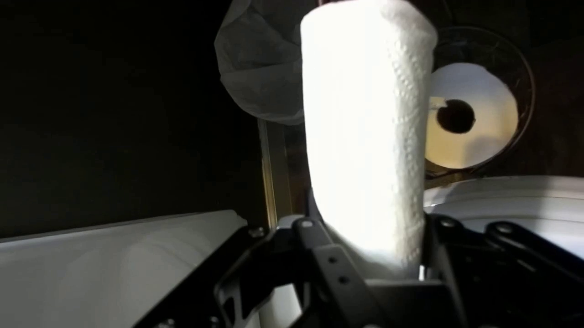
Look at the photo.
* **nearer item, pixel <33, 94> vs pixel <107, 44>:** pixel <33, 94>
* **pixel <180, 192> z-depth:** 0.641 metres
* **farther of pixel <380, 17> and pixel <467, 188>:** pixel <467, 188>
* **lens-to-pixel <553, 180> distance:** 0.311 metres
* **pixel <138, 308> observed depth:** 0.338 metres
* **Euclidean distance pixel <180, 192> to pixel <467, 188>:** 0.493 metres
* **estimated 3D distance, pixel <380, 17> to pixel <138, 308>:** 0.348 metres
